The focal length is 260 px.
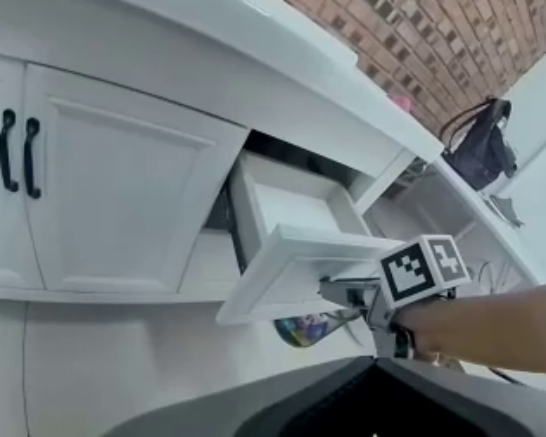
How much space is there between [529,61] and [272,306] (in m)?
1.760

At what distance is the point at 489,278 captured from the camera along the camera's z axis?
0.660 meters

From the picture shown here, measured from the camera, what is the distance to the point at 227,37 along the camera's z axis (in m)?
0.272

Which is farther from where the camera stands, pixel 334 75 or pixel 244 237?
pixel 244 237

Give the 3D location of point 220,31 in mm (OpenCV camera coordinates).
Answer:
(-69, -200, 266)

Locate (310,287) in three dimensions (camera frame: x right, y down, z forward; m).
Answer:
(0.056, 0.112, 0.415)

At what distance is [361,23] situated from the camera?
72.9cm

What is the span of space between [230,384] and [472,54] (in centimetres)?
161.4

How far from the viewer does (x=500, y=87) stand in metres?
0.979

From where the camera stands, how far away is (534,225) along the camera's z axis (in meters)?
0.828

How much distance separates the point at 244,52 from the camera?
0.290 m

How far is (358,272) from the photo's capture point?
16.68 inches

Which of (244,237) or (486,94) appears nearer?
(244,237)

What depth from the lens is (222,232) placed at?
0.566 m

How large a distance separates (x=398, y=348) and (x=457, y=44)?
1.207 meters

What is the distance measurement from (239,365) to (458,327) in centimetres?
74.9

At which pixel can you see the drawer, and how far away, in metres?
(291, 251), 0.314 metres

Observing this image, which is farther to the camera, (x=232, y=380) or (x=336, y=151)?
(x=232, y=380)
